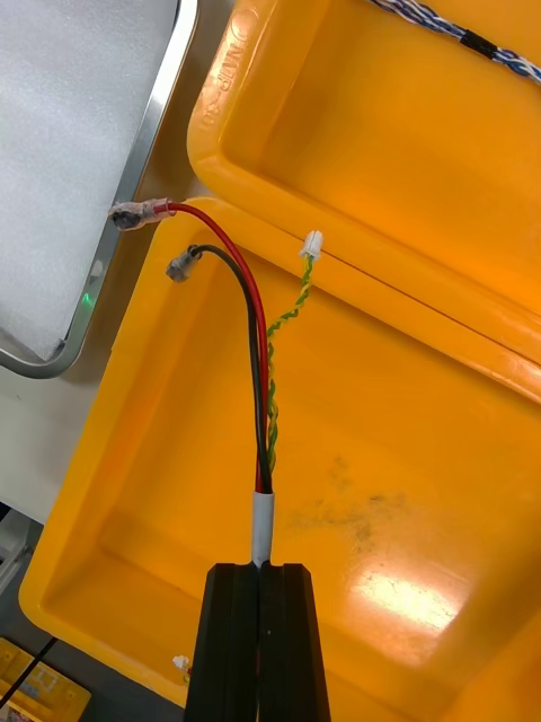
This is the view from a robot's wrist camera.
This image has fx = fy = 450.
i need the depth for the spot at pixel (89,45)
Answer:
Roughly 0.243m.
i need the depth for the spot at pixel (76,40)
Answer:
Roughly 0.244m.
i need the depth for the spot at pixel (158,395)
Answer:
Roughly 0.304m.
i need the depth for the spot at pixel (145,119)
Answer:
Roughly 0.233m.
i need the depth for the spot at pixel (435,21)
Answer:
Roughly 0.215m.
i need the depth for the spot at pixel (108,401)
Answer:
Roughly 0.239m.
